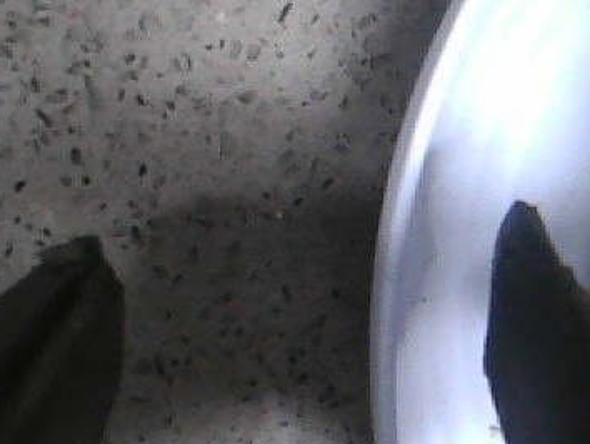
nearer item, point <170, 319> vs point <559, 307> - point <559, 307>
farthest of point <159, 4> and point <502, 194> - point <502, 194>
depth difference (point <467, 197> farther than point <47, 314>) - 2.2 inches
point <129, 227> observed depth - 5.4 inches
direct distance point <502, 194>–point <559, 307> - 2.3 inches
